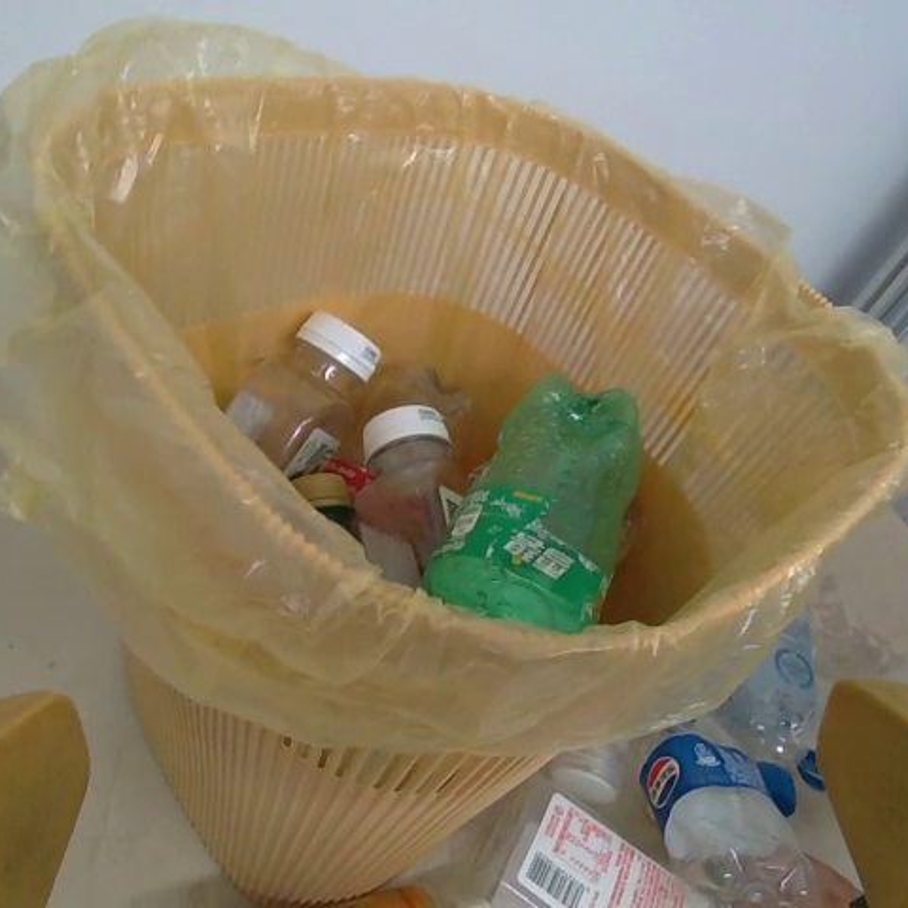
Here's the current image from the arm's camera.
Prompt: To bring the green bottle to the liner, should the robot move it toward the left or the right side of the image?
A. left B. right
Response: A. left

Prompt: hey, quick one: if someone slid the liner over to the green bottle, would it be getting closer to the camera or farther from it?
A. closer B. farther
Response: B. farther

